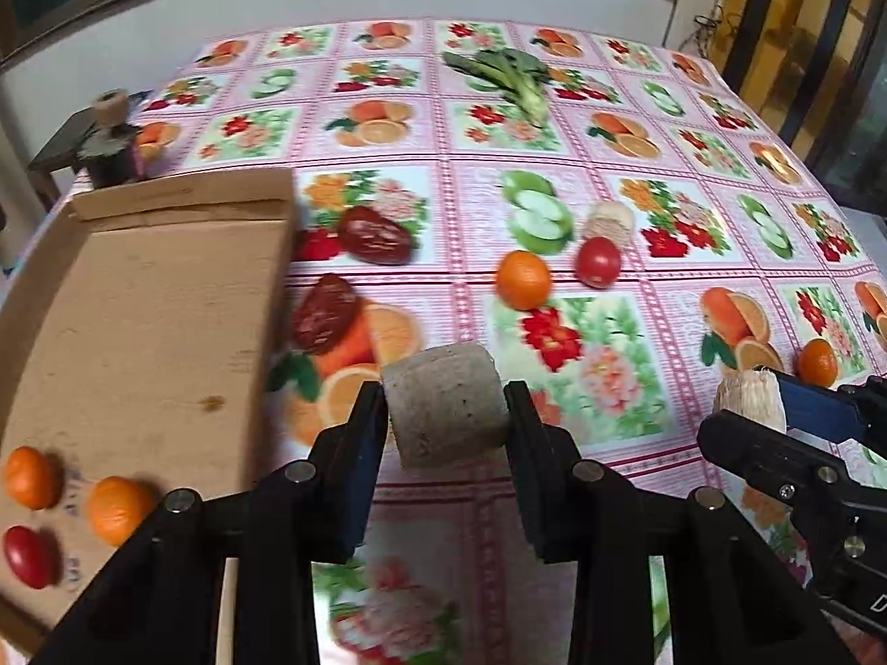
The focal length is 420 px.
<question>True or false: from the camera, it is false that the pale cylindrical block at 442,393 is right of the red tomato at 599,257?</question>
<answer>True.</answer>
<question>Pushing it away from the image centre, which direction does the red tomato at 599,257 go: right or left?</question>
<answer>Right.</answer>
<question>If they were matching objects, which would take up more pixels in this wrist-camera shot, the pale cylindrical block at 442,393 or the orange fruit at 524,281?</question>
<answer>The pale cylindrical block.</answer>
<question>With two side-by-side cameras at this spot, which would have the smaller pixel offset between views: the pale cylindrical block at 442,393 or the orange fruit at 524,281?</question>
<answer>The orange fruit.</answer>
